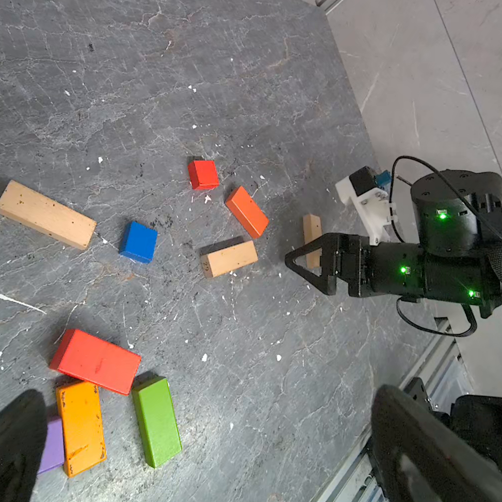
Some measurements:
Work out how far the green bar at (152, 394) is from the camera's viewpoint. 29.6 cm
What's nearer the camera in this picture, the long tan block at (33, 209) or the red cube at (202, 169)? The long tan block
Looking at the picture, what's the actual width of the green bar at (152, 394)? 3.2 cm
